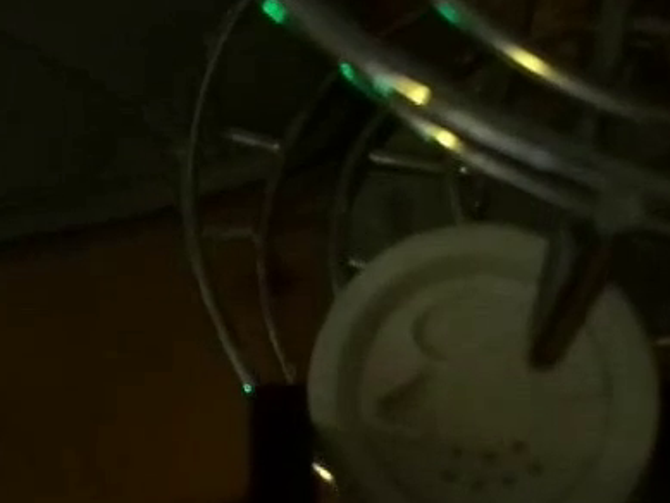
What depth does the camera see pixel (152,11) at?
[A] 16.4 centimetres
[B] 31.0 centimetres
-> [B] 31.0 centimetres
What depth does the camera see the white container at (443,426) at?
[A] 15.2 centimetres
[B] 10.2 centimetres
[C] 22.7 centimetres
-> [A] 15.2 centimetres
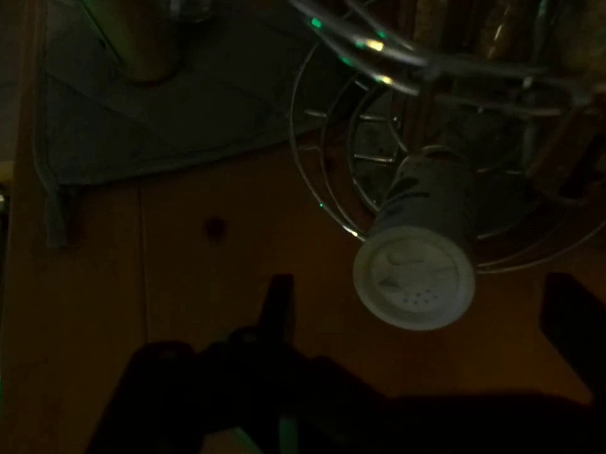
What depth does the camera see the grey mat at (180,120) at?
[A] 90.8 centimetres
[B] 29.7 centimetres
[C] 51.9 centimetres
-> [B] 29.7 centimetres
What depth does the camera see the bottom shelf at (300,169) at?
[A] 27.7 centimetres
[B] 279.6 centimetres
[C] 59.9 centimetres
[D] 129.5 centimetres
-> [A] 27.7 centimetres
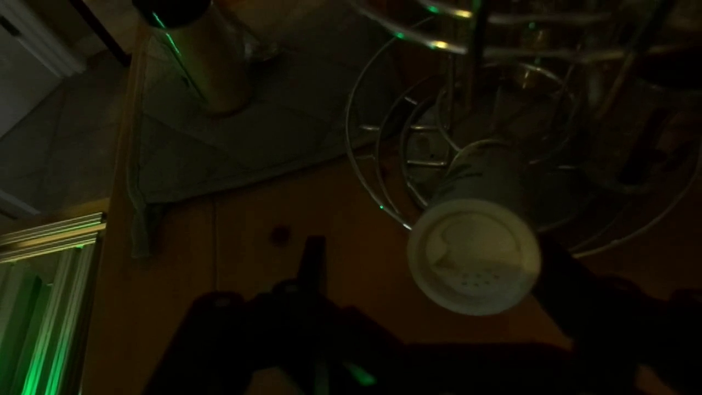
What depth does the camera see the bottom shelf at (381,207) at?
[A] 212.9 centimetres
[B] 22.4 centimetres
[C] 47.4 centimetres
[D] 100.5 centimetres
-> [B] 22.4 centimetres
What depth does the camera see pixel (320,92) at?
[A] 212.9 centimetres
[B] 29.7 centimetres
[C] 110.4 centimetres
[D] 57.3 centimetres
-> [B] 29.7 centimetres
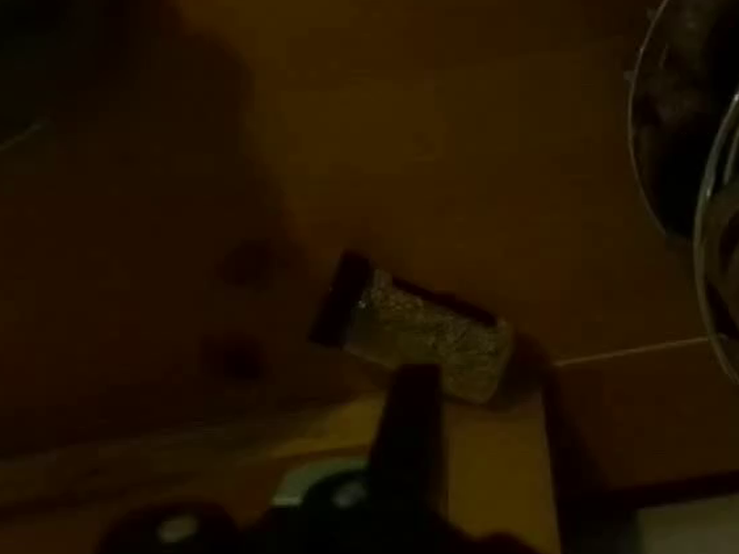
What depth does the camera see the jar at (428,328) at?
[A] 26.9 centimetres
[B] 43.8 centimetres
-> [B] 43.8 centimetres
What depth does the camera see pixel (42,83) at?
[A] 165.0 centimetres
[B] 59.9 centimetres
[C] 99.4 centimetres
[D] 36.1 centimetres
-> [D] 36.1 centimetres
